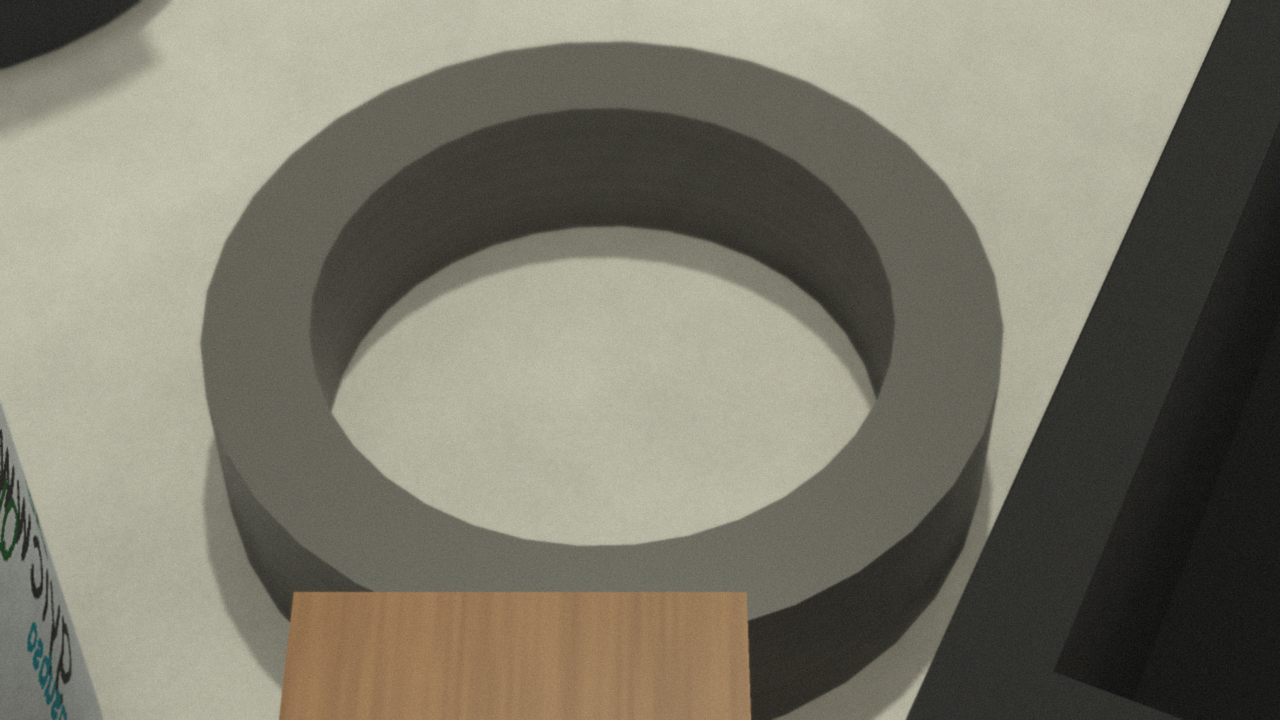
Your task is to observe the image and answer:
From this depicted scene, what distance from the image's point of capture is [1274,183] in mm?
216

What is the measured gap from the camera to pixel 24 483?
0.823 feet

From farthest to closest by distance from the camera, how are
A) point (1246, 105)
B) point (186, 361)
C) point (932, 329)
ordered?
point (186, 361) > point (932, 329) > point (1246, 105)

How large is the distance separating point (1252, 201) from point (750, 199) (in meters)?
0.149

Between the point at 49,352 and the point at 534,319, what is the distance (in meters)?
0.069

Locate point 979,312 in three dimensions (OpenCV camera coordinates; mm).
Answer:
(44, -6, 309)

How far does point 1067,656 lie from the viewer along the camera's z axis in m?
0.167

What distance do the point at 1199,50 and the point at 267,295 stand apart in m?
0.158

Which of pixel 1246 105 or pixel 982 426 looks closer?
pixel 1246 105

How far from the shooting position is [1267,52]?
19.9 cm

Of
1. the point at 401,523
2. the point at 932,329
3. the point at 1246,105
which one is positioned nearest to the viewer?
the point at 1246,105

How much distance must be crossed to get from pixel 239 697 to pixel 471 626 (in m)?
0.071

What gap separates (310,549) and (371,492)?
11 millimetres

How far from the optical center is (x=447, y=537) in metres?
0.285

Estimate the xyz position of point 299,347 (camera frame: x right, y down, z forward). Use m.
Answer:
(-0.044, -0.002, 0.305)

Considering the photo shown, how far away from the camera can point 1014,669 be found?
0.159 m

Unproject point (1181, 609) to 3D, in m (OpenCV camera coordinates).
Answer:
(0.069, 0.032, 0.304)

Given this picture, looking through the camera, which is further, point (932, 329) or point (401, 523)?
point (932, 329)

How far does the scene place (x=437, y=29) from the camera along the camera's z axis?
0.381 meters

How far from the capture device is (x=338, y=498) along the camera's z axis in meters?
0.289

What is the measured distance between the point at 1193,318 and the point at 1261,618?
0.134 metres

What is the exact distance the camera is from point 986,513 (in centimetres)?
31.7
